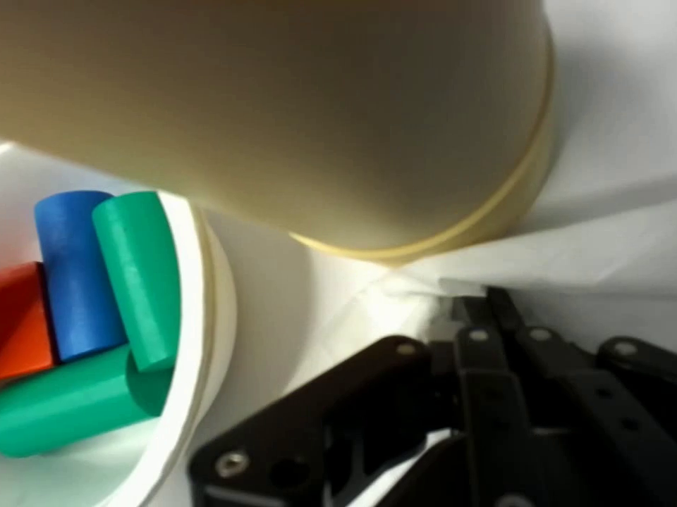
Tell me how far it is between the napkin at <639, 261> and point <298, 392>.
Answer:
around 11.0 centimetres
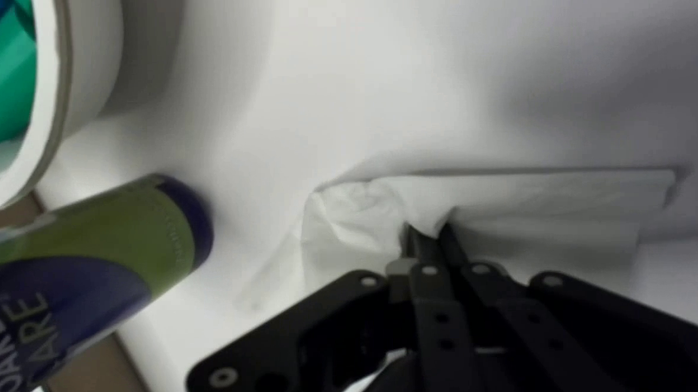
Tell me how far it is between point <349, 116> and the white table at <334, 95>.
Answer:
around 1.0 centimetres
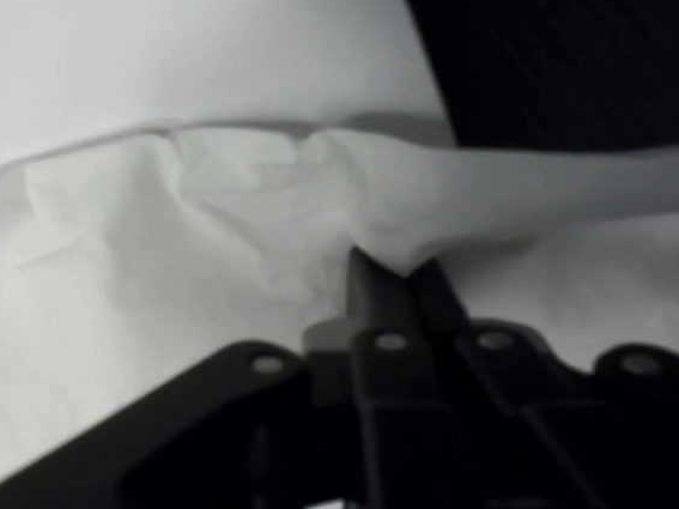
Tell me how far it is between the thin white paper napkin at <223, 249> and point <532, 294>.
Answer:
around 6.0 centimetres
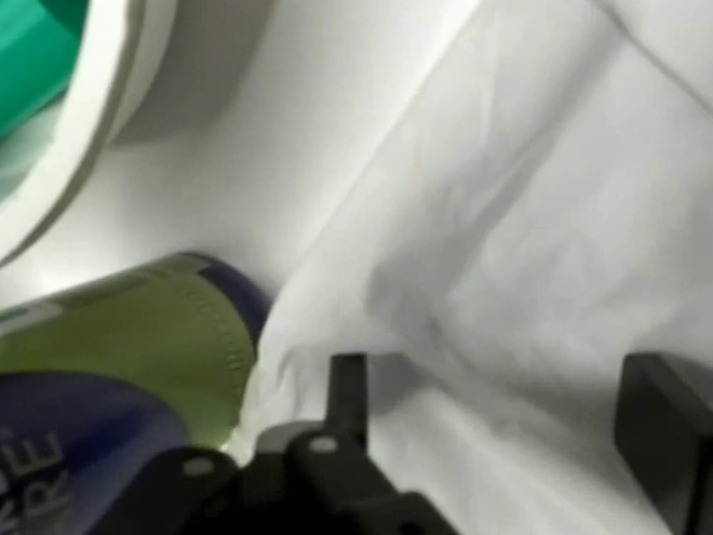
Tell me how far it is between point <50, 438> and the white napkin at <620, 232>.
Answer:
around 11.6 centimetres
